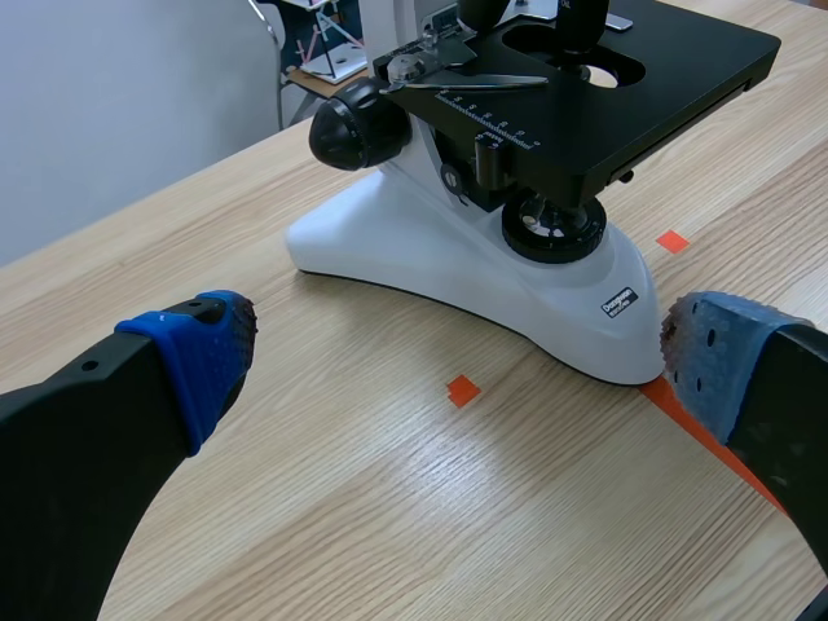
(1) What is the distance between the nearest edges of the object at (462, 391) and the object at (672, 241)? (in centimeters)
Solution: About 19.7 centimeters
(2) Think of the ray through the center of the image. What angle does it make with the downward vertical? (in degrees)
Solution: About 39°
